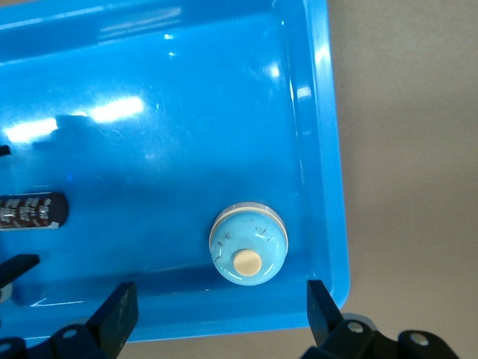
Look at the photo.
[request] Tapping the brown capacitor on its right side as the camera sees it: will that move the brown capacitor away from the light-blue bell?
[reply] yes
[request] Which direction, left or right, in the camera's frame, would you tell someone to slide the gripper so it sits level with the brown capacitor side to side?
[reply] left
